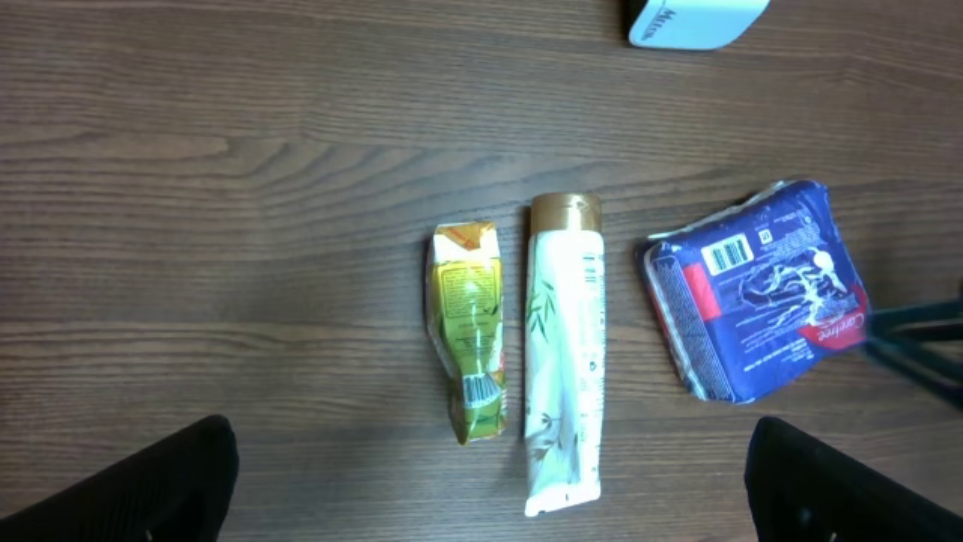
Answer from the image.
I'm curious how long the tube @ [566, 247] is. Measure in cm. 19.5 centimetres.
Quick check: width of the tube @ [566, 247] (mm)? About 52 millimetres, judging by the image.
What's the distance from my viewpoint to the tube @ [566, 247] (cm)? 30.8 centimetres.
